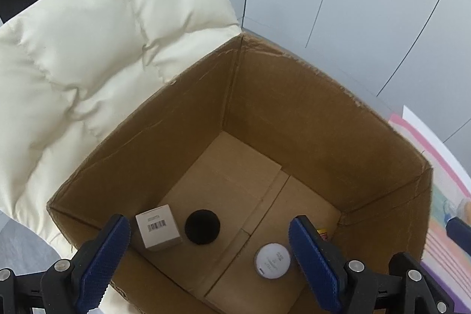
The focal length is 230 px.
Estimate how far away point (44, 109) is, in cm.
23.5
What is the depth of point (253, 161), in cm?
40.1
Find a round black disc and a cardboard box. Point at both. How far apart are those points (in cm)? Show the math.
Round black disc: at (202, 225), depth ~ 34.1 cm
Cardboard box: at (308, 151), depth ~ 32.2 cm
Difference across the image ~ 19.4 cm
Depth difference = 34.1 - 32.2 = 1.9 cm
Distance = sqrt(difference across the image**2 + depth difference**2) = sqrt(19.4**2 + 1.9**2) = 19.5 cm
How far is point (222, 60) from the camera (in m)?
0.250
